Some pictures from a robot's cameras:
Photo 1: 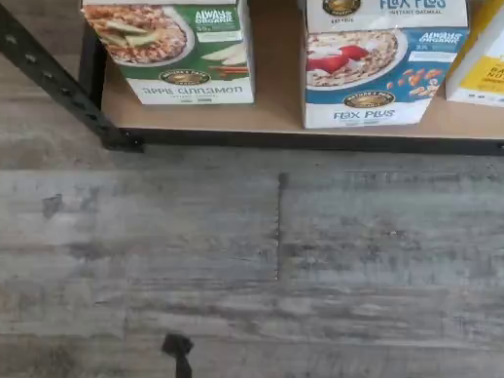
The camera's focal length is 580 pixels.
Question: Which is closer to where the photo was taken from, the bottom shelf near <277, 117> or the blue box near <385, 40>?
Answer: The blue box

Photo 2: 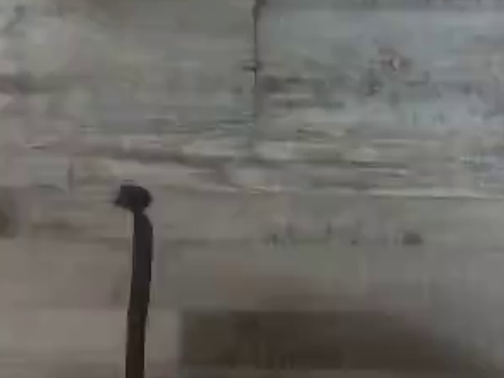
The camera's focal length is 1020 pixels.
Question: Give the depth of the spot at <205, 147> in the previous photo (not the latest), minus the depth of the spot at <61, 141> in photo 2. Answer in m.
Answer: -0.278 metres

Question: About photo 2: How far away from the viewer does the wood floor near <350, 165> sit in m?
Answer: 0.986 metres

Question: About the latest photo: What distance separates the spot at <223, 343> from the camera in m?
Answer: 0.985 metres

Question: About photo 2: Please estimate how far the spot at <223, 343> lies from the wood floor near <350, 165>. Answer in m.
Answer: 0.212 metres

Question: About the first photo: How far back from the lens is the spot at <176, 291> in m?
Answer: 0.702 metres

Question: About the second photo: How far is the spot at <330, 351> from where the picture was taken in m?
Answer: 0.976 metres

